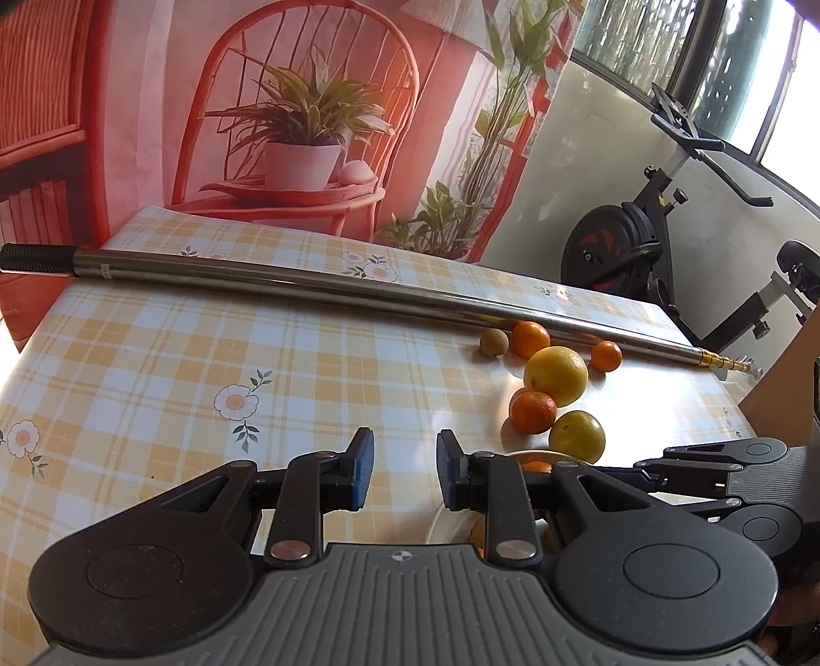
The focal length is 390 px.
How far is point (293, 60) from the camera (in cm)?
42.0
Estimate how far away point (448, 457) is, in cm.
11.6
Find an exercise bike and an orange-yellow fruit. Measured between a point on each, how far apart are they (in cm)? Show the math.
Exercise bike: at (619, 253), depth ≈ 118.6 cm
Orange-yellow fruit: at (528, 338), depth ≈ 36.7 cm
Difference in the image plane ≈ 72.9 cm
Depth difference = 118.6 − 36.7 = 81.9 cm
Distance = √(difference in the image plane² + depth difference²) = √(72.9² + 81.9²) = 109.6 cm
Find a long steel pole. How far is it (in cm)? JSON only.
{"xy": [109, 264], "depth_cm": 27.6}
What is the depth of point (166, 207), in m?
0.46
